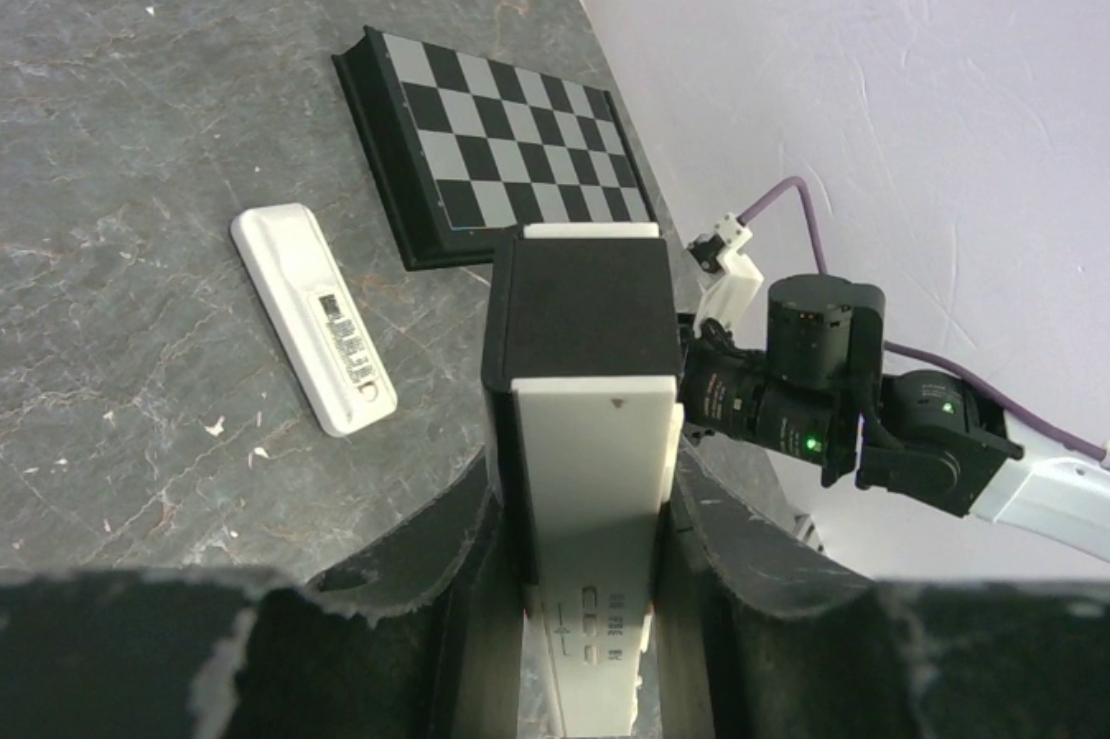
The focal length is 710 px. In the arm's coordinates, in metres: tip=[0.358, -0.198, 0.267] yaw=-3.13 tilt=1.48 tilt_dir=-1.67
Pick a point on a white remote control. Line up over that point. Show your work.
White remote control: at (280, 241)
Going straight down, the gripper lands at: (118, 601)
Gap right in the picture: about 0.014 m
Gap up in the picture: about 0.186 m
Picture right, in the arm's axes = (cos(yaw), sin(yaw)) = (cos(-3.13), sin(-3.13)) = (-1.000, -0.012)
Picture up, in the arm's axes = (-sin(yaw), cos(yaw)) = (0.012, -1.000)
Move = gap right * picture right + gap up * picture up = 0.014 * (-1.000, -0.012) + 0.186 * (0.012, -1.000) = (-0.012, -0.186) m
Goal = tip + move = (0.358, -0.198) + (-0.012, -0.186) = (0.346, -0.384) m
Distance to move = sqrt((-0.012)^2 + (-0.186)^2) = 0.186 m
Lined up to begin with (within 0.02 m)? 0.186 >= 0.02, so no
